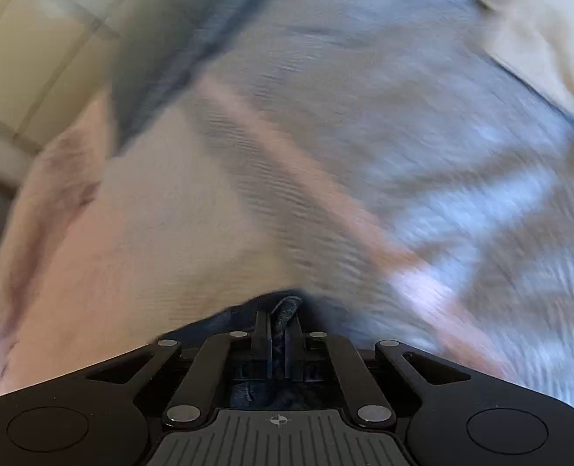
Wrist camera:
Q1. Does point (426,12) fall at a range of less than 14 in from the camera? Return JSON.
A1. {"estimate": true}

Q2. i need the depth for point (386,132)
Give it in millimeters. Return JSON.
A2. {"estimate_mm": 196}

